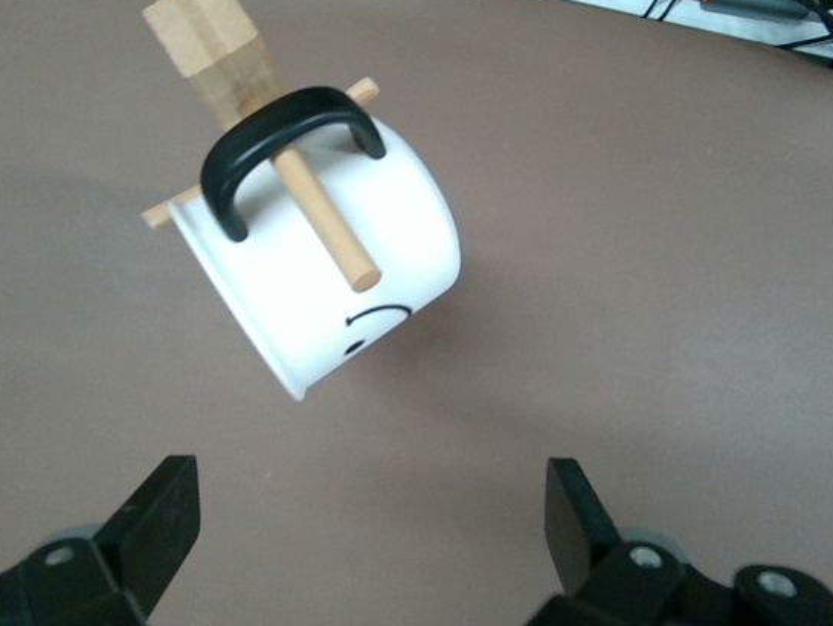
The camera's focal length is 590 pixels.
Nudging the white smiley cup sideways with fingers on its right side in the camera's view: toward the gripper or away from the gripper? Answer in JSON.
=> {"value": "away from the gripper"}
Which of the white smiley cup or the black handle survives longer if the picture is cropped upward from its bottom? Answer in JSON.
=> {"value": "the black handle"}
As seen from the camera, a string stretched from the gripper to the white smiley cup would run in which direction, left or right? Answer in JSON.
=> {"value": "left"}
